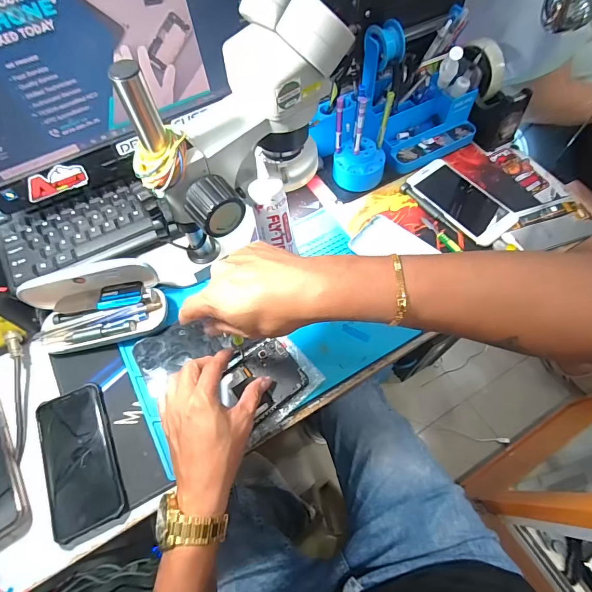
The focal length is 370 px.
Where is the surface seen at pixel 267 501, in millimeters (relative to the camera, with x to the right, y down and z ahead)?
(-61, 433, 787)

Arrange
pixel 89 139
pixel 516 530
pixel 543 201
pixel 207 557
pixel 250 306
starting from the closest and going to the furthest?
pixel 250 306, pixel 207 557, pixel 89 139, pixel 543 201, pixel 516 530

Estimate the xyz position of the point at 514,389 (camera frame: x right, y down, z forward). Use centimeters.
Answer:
(68.9, 29.4, 118.0)

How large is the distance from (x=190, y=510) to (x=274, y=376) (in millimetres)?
159

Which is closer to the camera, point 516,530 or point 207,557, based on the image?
point 207,557

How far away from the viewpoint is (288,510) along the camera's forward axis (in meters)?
0.822

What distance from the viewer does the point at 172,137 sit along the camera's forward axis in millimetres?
346

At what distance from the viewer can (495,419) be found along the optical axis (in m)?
1.222

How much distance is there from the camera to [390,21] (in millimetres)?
495

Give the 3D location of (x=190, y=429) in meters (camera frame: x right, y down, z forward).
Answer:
(-0.100, 0.126, 0.353)

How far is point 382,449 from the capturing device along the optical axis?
0.553 m

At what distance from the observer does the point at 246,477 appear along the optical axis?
962 mm

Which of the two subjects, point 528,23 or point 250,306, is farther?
point 528,23

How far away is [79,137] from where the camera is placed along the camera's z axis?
42.9 cm

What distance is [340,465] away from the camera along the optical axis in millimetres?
581

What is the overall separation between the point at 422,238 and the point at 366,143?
159 mm

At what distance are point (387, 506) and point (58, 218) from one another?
1.935 ft

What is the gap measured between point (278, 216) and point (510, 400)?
1128 millimetres

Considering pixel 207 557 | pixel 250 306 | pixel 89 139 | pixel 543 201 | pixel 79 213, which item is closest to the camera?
pixel 250 306

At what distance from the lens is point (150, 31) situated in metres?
0.385

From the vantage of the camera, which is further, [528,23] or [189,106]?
[528,23]

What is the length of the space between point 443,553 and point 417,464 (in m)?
0.106

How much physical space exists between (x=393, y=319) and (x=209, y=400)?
19.6cm
